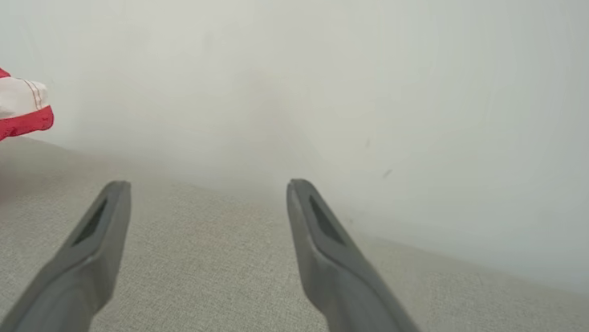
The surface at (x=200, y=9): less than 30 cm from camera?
no
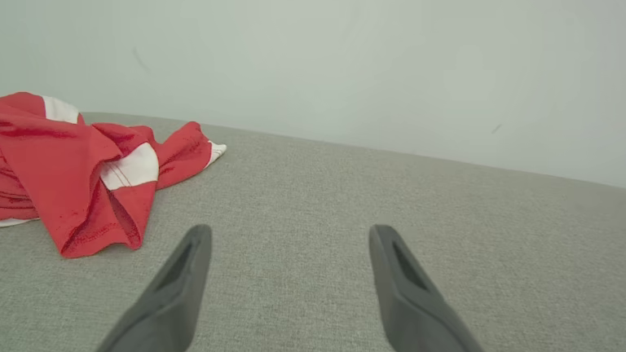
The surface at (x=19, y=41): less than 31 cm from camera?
no
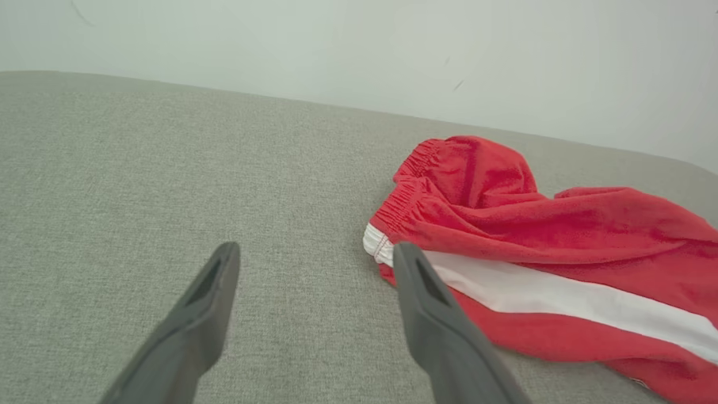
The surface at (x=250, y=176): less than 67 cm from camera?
yes
